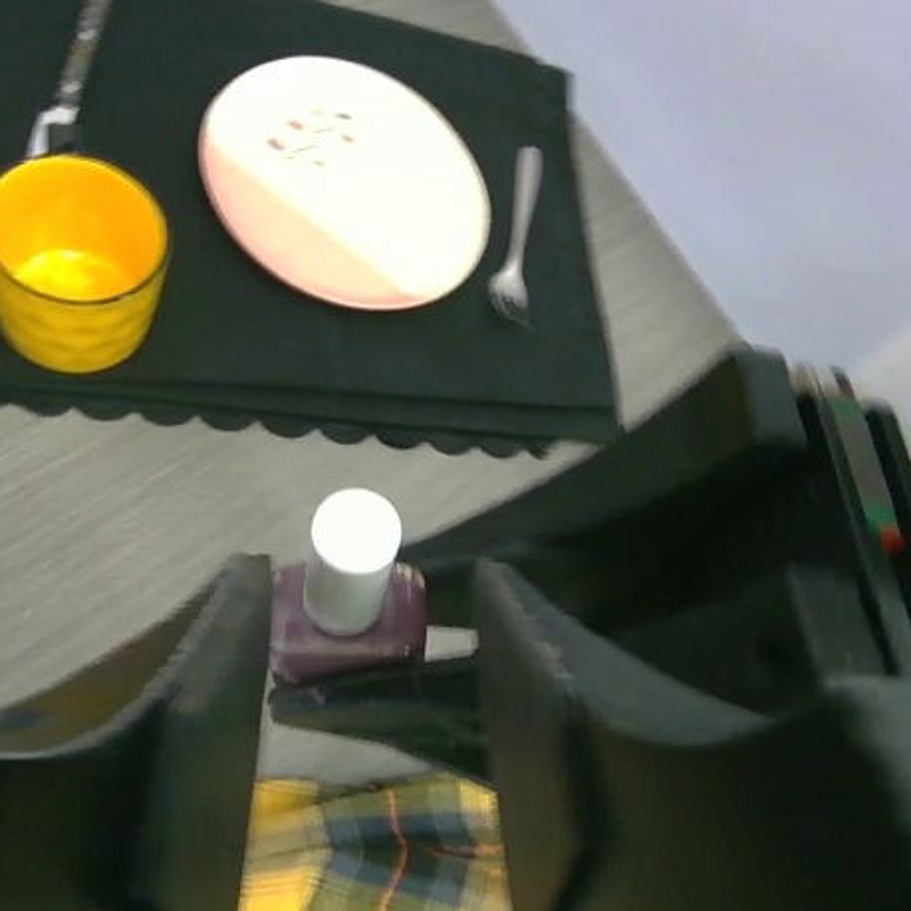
Query: Shove the yellow cup away from the nail polish bottle at (346, 604): does it go left or right in this picture? Format: JSON
Result: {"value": "left"}
Query: Which of the yellow cup or the cap at (356, 530) has the larger y coordinate if y increases upward in the image? Format: JSON
Result: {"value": "the yellow cup"}
Query: Which way in the image should the yellow cup be dragged so it ends up nearer the nail polish bottle at (346, 604), left or right? Format: JSON
Result: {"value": "right"}
Query: Starting at the camera, which would the arm touch after the shorter straight move, the cap at (356, 530) or the yellow cup? Format: JSON
Result: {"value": "the cap"}
